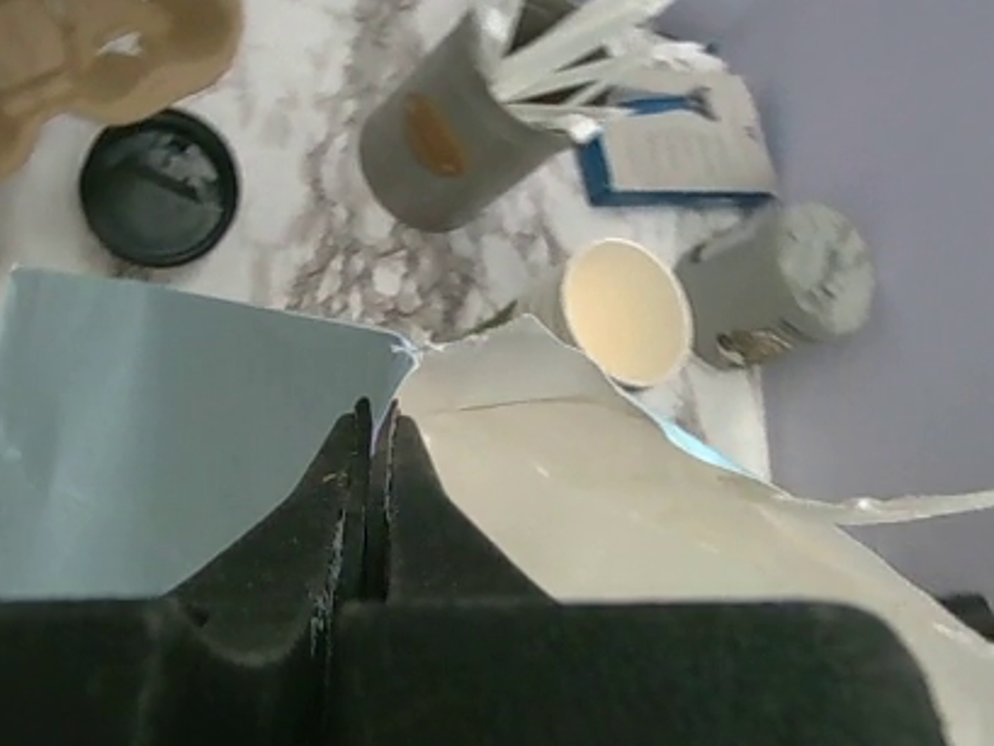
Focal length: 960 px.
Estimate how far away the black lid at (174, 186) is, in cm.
57.0
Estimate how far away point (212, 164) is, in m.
0.58
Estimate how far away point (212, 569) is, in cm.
8.8
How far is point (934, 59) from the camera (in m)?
0.71
